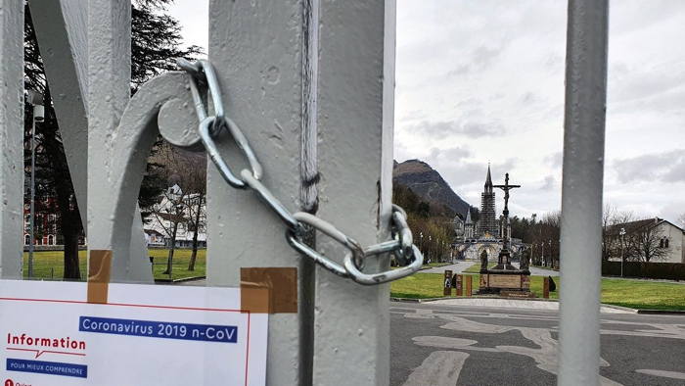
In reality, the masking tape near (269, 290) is 5.2cm wide.
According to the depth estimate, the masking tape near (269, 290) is 62.7cm from the camera.
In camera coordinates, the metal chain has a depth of 61.4cm.
